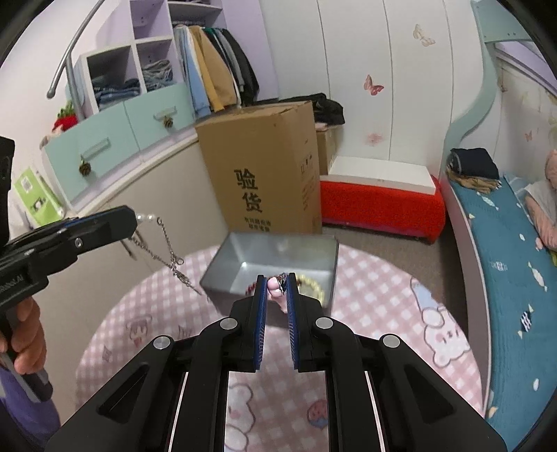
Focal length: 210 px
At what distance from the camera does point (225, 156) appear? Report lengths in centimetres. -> 87.4 centimetres
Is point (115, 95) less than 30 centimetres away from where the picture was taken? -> nope
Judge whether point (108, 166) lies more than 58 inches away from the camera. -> nope
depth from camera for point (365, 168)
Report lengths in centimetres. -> 118.6 centimetres
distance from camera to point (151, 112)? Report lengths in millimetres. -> 721 millimetres
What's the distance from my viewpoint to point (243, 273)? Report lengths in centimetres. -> 31.5 centimetres
